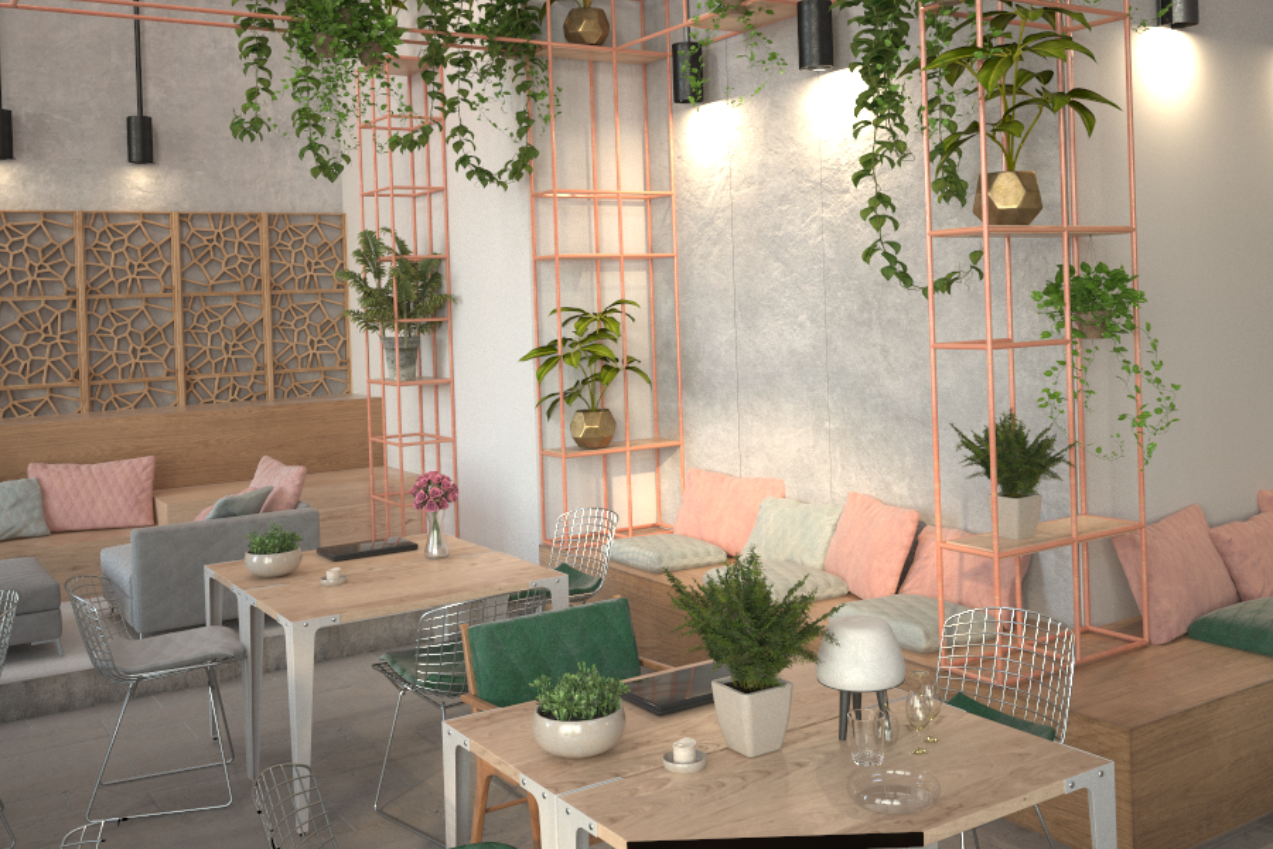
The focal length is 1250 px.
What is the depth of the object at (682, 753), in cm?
320.4
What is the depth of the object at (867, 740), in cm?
318.0
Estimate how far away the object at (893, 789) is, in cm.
293.9
